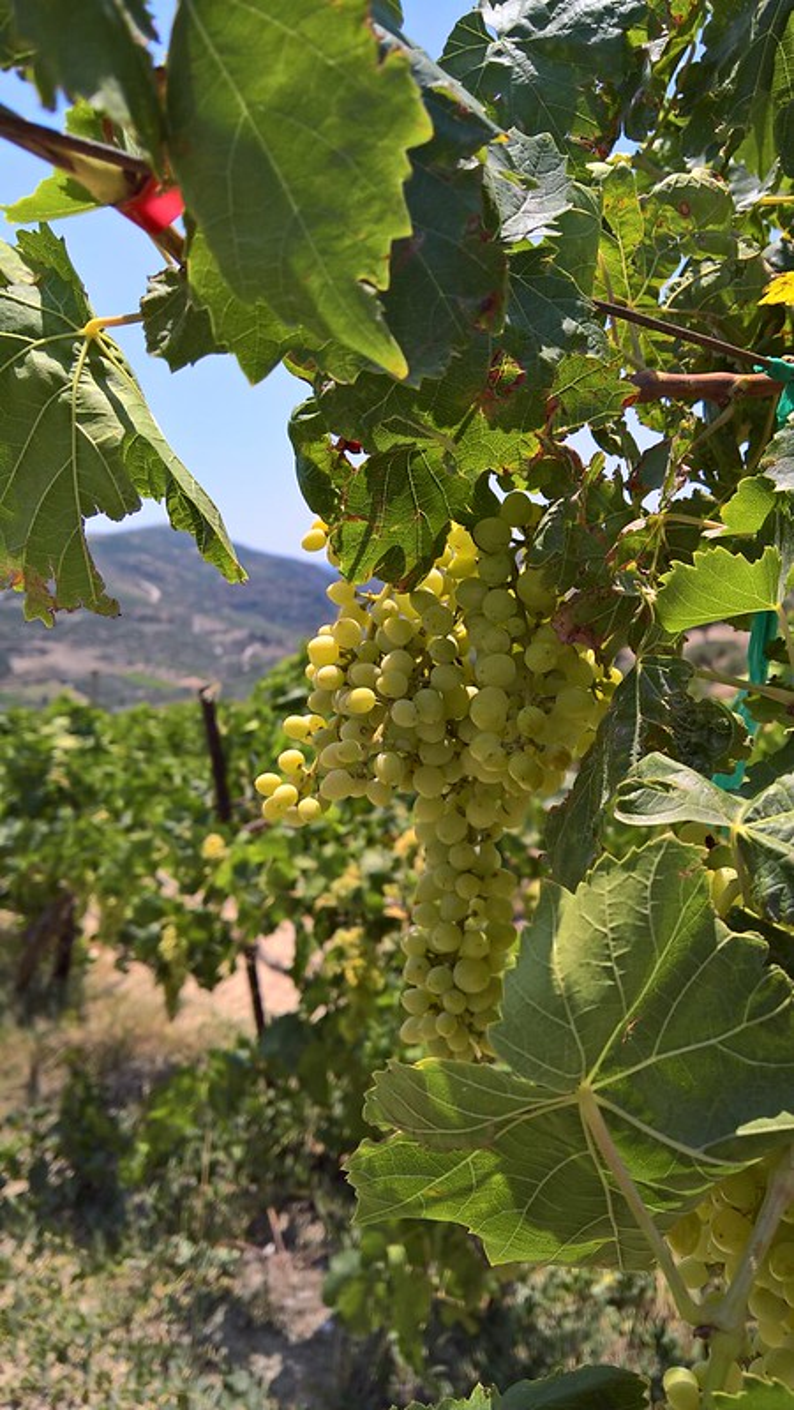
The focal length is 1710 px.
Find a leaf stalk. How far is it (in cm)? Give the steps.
Pixel: (636, 1204)
Opposite edges: (579, 1087), (696, 1326)
Size in pixels = sqrt((696 - 579)^2 + (1326 - 1087)^2) = 266 px
Physical size: about 9.4 cm
Depth = focal length * physical size / size in pixels = 1710 * 9.4 / 266 = 60.4 cm
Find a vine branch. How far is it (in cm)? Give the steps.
Pixel: (680, 332)
Opposite edges: (593, 302), (771, 364)
Size in pixels = sqrt((771 - 593)^2 + (364 - 302)^2) = 188 px
Physical size: about 8.2 cm
Depth = focal length * physical size / size in pixels = 1710 * 8.2 / 188 = 74.6 cm
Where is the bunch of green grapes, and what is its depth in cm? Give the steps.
Pixel: (447, 745)
Opposite edges: (431, 1052), (457, 528)
Size in pixels = sqrt((457 - 431)^2 + (1052 - 528)^2) = 525 px
Physical size: about 24.3 cm
Depth = focal length * physical size / size in pixels = 1710 * 24.3 / 525 = 79.1 cm
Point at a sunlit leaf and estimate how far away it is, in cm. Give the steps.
Pixel: (629, 743)
Opposite edges: (549, 858), (692, 669)
Size in pixels = sqrt((692 - 549)^2 + (858 - 669)^2) = 237 px
Physical size: about 10.1 cm
Depth = focal length * physical size / size in pixels = 1710 * 10.1 / 237 = 72.9 cm
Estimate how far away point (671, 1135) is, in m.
0.61
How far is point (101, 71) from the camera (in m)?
0.50
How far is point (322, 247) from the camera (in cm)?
53.1
